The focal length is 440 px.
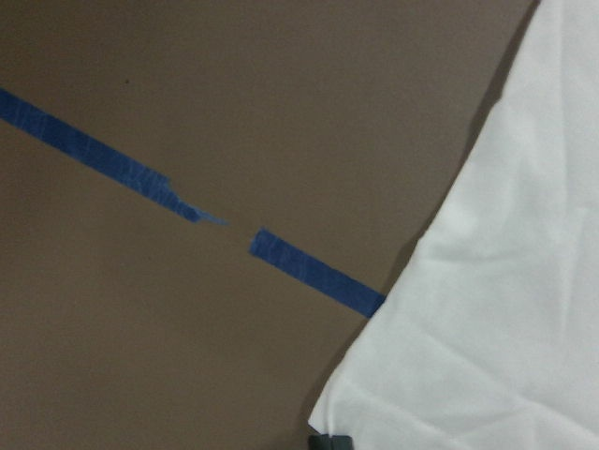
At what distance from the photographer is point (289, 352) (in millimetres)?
160

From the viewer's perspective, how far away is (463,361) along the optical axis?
16.0 centimetres

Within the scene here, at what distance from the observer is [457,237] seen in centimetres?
15.9

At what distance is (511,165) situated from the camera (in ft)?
0.521

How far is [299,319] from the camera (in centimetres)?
16.0

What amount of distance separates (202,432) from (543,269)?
0.139 metres

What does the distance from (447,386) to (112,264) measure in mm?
131

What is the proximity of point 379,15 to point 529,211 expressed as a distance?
0.296 ft

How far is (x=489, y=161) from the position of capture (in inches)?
6.26

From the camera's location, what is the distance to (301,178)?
0.160 m

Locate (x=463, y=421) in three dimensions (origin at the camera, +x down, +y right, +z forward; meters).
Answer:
(0.071, 0.060, 0.160)

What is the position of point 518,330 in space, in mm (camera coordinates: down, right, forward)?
(38, 80, 160)

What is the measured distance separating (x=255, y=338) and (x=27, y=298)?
86 mm

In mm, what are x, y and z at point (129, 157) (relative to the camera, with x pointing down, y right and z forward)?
(-26, -62, 160)

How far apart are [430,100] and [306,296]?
85 millimetres

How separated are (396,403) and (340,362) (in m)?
0.025

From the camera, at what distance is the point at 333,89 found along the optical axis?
0.523 ft

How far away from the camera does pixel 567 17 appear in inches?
6.26
